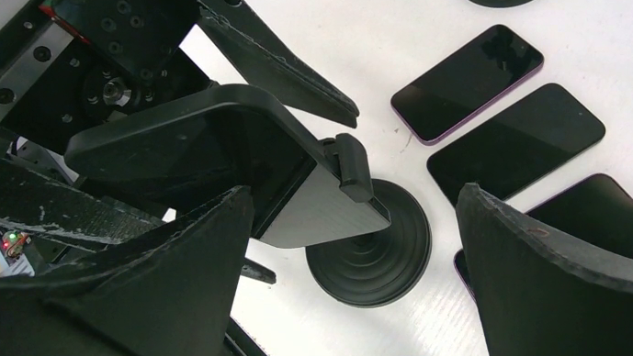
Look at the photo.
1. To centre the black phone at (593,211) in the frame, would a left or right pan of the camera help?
right
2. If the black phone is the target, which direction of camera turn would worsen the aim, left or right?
left
